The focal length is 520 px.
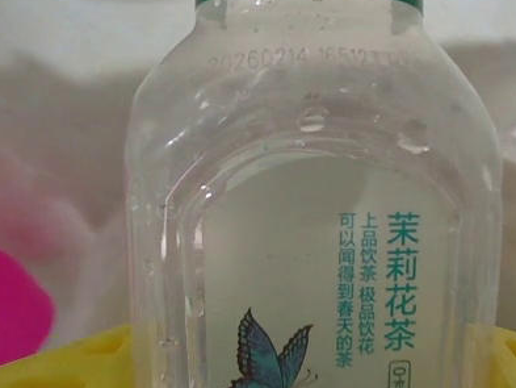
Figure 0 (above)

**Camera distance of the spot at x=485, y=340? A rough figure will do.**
Approximately 8cm.

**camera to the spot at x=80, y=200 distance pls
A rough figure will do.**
Approximately 42cm.

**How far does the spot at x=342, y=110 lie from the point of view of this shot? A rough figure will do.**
Approximately 6cm.

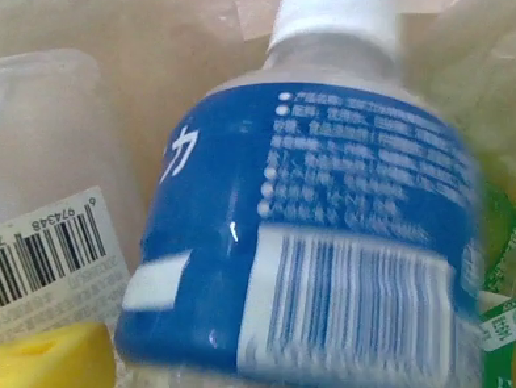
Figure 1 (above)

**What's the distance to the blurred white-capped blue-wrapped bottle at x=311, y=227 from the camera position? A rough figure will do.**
Approximately 8cm.

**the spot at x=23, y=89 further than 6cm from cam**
Yes.

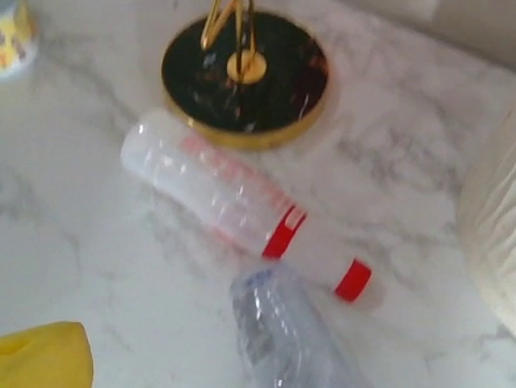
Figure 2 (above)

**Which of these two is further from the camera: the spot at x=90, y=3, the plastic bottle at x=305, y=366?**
The spot at x=90, y=3.

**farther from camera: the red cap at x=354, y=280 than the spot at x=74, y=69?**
No.

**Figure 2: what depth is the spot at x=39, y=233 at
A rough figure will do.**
Approximately 42cm.

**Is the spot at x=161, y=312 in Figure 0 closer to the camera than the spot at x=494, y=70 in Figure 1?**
Yes.

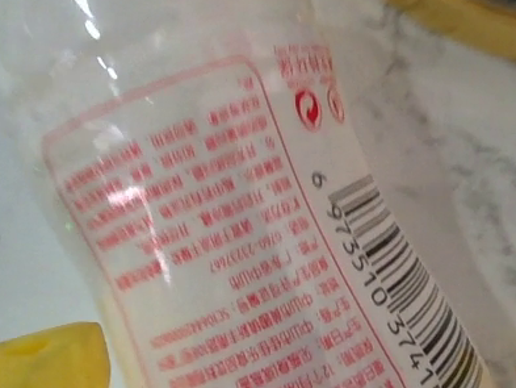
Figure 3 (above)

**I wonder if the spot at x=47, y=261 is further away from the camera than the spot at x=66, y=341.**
Yes.

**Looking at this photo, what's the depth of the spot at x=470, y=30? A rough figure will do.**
Approximately 11cm.

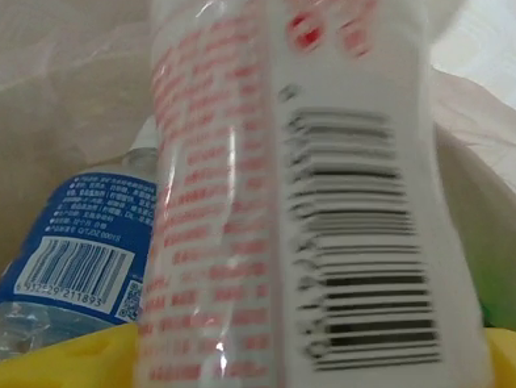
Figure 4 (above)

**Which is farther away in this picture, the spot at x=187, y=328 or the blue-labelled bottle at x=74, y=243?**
The blue-labelled bottle at x=74, y=243.

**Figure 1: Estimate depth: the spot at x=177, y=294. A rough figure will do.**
Approximately 8cm.

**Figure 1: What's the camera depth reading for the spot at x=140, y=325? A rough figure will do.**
Approximately 8cm.

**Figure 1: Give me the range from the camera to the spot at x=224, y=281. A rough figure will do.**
Approximately 7cm.

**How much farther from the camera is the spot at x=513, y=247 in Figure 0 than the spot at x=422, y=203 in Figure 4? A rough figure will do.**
19cm.

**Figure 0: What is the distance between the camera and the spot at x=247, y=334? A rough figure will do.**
Approximately 7cm.

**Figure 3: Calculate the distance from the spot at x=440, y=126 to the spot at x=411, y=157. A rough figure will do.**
Approximately 1cm.

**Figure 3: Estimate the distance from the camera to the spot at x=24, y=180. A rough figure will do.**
Approximately 14cm.

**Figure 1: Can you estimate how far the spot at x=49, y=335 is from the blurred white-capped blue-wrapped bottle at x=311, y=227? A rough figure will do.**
Approximately 5cm.

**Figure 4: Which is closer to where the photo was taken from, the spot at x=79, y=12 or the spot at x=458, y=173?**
The spot at x=458, y=173.

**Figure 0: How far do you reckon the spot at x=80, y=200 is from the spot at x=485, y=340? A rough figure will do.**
Approximately 38cm.

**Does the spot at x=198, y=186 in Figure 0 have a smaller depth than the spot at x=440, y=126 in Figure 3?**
Yes.

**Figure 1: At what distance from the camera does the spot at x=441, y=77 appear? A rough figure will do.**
Approximately 16cm.

